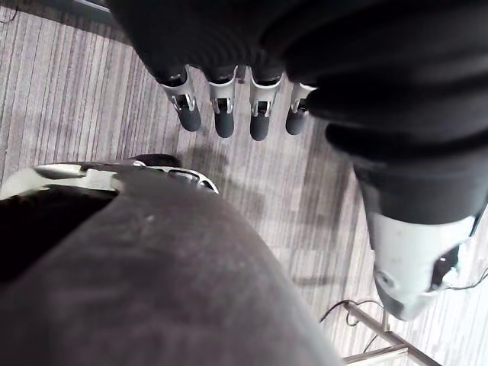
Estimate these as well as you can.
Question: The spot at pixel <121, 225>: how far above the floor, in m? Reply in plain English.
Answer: Relative to the floor, the height of the spot at pixel <121, 225> is 0.527 metres.

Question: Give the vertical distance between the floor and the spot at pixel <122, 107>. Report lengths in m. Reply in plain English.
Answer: Relative to the floor, the height of the spot at pixel <122, 107> is 0.000 metres.

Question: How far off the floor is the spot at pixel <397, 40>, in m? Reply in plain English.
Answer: The spot at pixel <397, 40> is 0.590 metres above the floor.

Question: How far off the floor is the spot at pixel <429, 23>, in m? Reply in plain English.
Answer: Relative to the floor, the height of the spot at pixel <429, 23> is 0.595 metres.

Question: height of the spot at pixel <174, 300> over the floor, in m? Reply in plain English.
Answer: Relative to the floor, the height of the spot at pixel <174, 300> is 0.559 metres.

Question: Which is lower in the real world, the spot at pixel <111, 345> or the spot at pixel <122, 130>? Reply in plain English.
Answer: The one that's lower is the spot at pixel <122, 130>.

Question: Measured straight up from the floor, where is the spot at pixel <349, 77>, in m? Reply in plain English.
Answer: Relative to the floor, the height of the spot at pixel <349, 77> is 0.577 metres.

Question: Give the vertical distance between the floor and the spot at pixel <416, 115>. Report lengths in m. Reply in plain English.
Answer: Relative to the floor, the height of the spot at pixel <416, 115> is 0.587 metres.

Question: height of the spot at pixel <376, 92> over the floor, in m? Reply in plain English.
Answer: The spot at pixel <376, 92> is 0.582 metres above the floor.

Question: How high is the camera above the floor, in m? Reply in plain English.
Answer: The lens's height over the floor is 0.626 metres.

